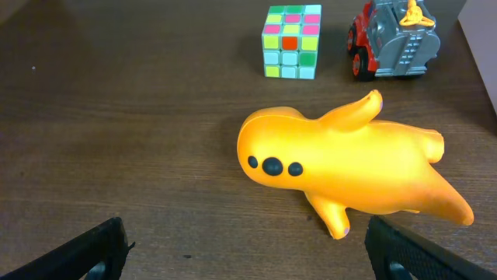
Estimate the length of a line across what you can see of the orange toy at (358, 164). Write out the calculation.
Real span ≈ 12.9 cm
Edge pixels: (248, 176), (442, 155)
Span in pixels = √((442 - 248)² + (176 - 155)²) = 195 px
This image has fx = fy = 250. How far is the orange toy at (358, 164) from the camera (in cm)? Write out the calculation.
Distance from the camera = focal length × real span / span in pixels = 250 × 12.9 / 195 = 16.5 cm
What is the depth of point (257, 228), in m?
0.199
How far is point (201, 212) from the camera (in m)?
0.213
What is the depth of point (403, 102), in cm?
24.9
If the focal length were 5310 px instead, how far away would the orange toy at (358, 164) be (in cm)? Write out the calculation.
Distance from the camera = focal length × real span / span in pixels = 5310 × 12.9 / 195 = 351.3 cm
